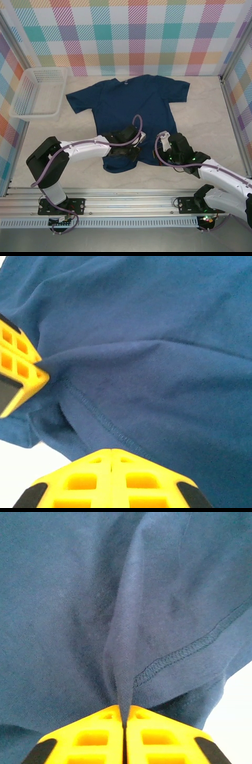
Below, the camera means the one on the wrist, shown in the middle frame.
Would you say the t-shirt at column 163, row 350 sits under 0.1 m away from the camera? no
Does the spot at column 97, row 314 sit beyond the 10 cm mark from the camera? yes
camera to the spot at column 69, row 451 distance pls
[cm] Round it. 15 cm
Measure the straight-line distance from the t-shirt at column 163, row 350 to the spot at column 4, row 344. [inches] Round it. 4 in
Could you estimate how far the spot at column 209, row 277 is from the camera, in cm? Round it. 19 cm
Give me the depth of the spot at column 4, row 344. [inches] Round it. 5 in
